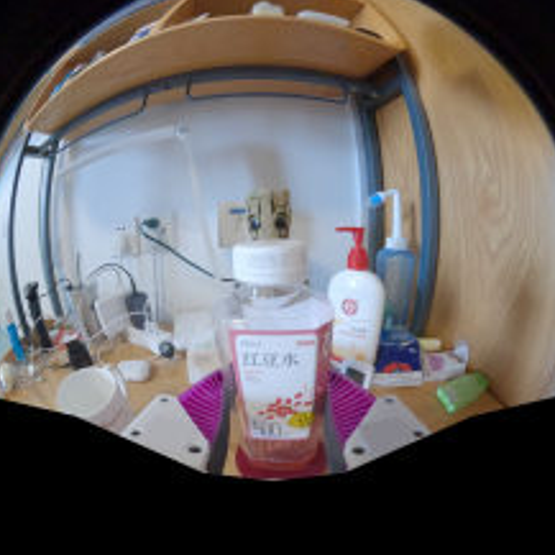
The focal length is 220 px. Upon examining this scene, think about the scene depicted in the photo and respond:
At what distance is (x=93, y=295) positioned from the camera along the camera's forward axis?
12.28 inches

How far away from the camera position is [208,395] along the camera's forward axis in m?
0.10

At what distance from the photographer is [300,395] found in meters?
0.10

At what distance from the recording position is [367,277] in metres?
0.24

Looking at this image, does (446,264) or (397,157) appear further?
(397,157)

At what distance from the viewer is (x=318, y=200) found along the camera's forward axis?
455mm

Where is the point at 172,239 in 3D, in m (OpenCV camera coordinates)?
(-0.216, -0.079, 0.421)

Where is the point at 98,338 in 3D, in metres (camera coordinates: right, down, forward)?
(-0.341, 0.117, 0.310)

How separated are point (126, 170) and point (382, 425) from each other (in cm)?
56.8

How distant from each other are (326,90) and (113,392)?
0.58 m

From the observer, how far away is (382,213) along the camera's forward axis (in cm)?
43.8

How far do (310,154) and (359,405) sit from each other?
469mm

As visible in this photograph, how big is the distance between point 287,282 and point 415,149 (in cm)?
38.5

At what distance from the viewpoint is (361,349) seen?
25.9cm

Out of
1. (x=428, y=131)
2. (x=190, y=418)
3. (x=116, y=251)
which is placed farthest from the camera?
(x=116, y=251)

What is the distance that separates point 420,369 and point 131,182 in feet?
2.02

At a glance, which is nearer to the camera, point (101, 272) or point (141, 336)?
point (141, 336)

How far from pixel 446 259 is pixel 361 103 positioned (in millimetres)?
392

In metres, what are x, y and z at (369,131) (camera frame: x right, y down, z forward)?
(0.204, -0.321, 0.383)

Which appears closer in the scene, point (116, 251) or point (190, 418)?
point (190, 418)

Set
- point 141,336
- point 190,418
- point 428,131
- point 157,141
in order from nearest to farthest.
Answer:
point 190,418
point 428,131
point 141,336
point 157,141

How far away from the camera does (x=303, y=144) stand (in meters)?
0.42

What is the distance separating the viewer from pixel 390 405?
0.284 feet
